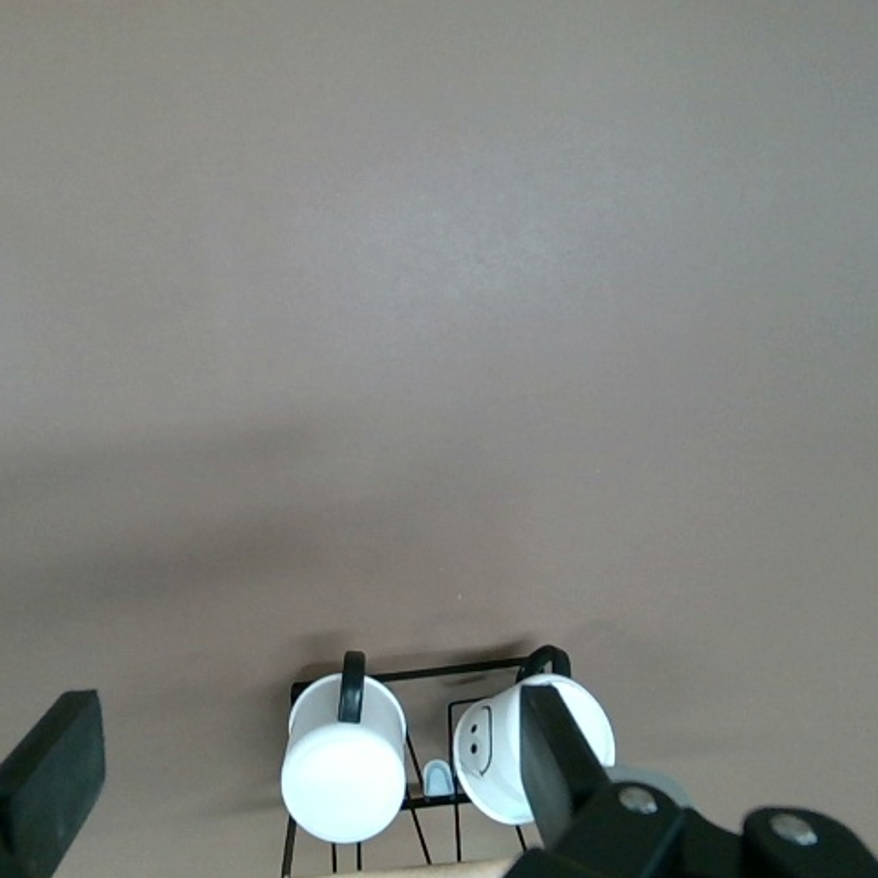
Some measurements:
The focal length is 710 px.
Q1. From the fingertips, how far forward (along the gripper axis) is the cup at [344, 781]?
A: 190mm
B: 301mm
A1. B

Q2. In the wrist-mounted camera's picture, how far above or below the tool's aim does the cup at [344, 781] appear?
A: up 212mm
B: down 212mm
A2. B

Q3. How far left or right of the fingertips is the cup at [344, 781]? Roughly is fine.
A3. right 3mm

